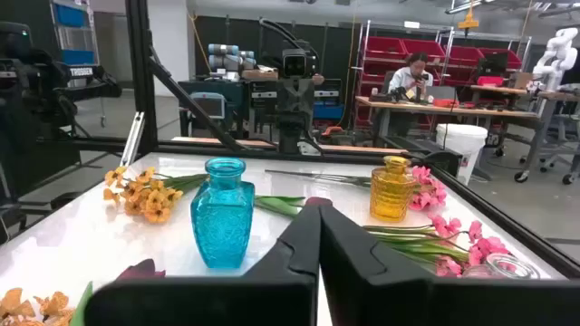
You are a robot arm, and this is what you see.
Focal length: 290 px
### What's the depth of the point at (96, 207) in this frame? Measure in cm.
46.0 centimeters

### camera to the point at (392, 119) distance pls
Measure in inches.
129.0 inches

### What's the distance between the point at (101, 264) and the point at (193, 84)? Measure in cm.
256.1 centimeters

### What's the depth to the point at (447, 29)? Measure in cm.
422.0 centimeters

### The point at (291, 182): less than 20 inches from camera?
nope

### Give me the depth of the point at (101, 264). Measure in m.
0.339 meters

